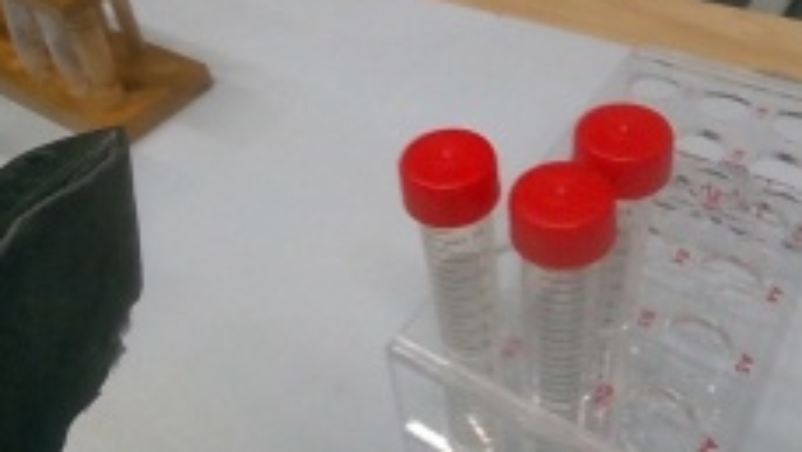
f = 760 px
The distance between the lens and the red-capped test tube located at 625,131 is 0.16 metres.
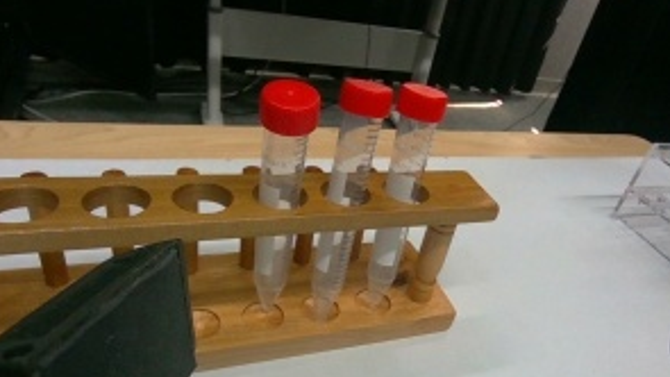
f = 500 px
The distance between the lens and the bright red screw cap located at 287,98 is 0.17 metres.
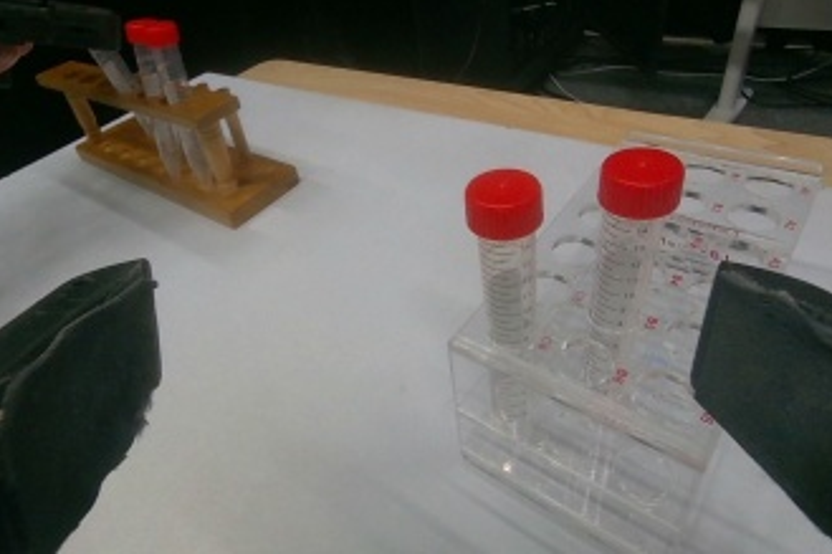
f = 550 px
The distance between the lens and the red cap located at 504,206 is 0.14 metres.
